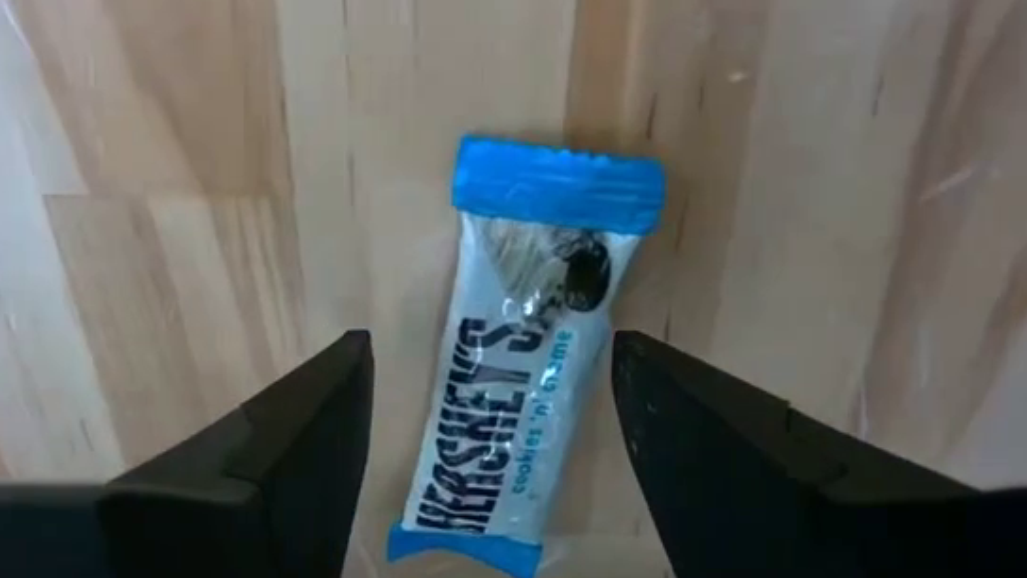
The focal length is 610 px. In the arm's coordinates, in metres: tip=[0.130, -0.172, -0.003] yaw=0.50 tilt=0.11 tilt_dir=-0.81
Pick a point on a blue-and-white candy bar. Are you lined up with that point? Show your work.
Blue-and-white candy bar: at (523, 399)
Spot straight below the gripper: (496, 356)
Offset right in the picture ≈ 0.006 m
Offset up in the picture ≈ -0.009 m
Picture right, in the arm's axes = (cos(yaw), sin(yaw)) = (cos(0.50), sin(0.50)) = (0.878, 0.479)
Picture up, in the arm's axes = (-sin(yaw), cos(yaw)) = (-0.479, 0.878)
Move = offset right × picture right + offset up × picture up = 0.006 × (0.878, 0.479) + (-0.009) × (-0.479, 0.878) = (0.010, -0.005) m
New position = tip + move = (0.130, -0.172) + (0.010, -0.005) = (0.140, -0.177) m
Distance to move = √(0.010² + (-0.005)²) = 0.011 m
Lined up (within 0.02 m)? 0.011 < 0.02, so yes
